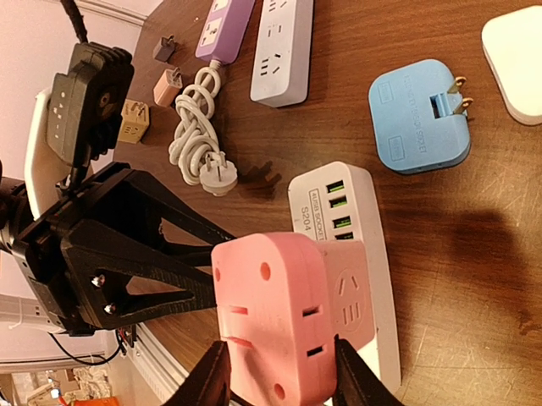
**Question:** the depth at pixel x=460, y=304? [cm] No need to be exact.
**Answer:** 14

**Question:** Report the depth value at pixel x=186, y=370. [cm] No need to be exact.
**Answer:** 34

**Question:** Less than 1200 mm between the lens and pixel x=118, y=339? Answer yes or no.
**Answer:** Yes.

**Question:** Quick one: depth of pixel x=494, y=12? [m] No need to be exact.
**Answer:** 0.12

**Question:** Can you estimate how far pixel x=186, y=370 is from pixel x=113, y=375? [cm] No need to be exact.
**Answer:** 54

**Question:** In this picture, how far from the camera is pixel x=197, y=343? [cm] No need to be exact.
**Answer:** 32

